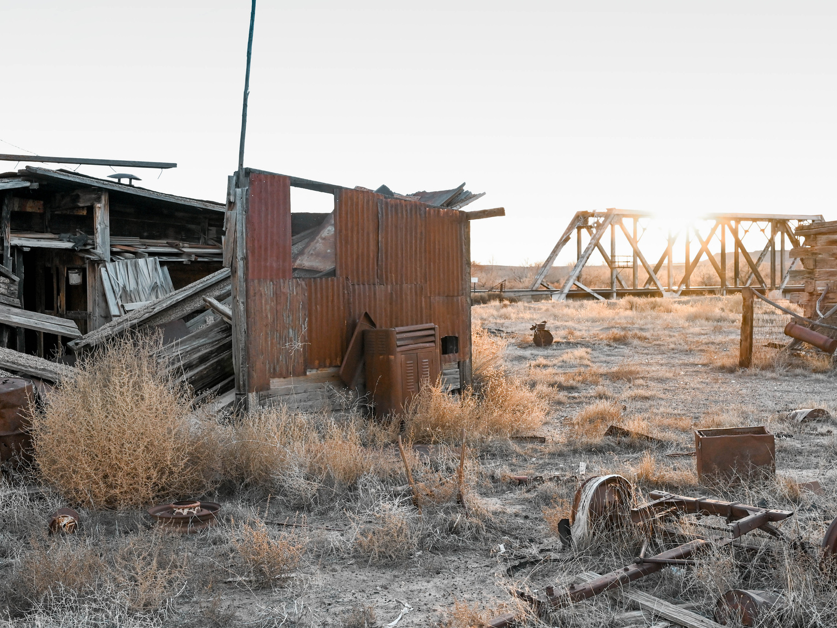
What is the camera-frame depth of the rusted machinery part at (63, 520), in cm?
536.7
